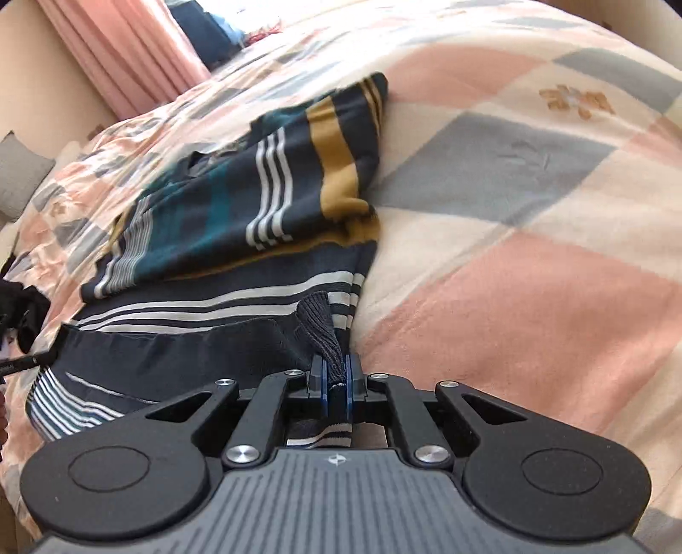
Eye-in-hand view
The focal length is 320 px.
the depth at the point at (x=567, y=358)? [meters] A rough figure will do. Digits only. 0.13
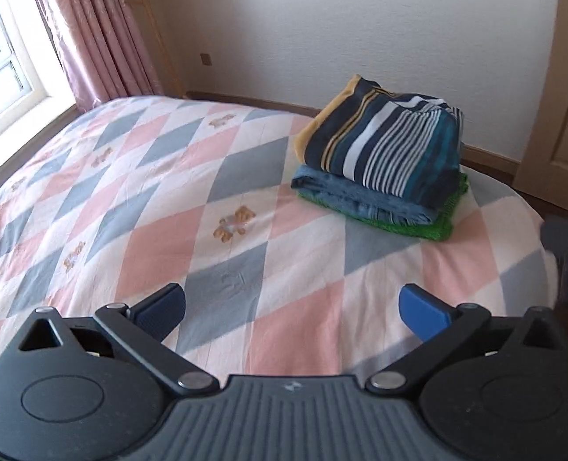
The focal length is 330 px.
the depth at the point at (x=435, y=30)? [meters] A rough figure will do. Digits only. 1.06
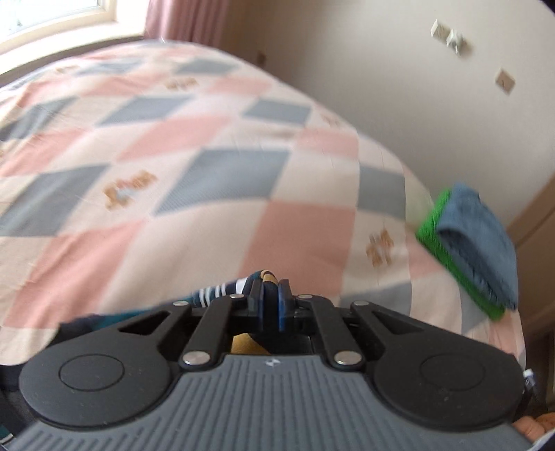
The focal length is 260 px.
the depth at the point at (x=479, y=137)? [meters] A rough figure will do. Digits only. 0.96
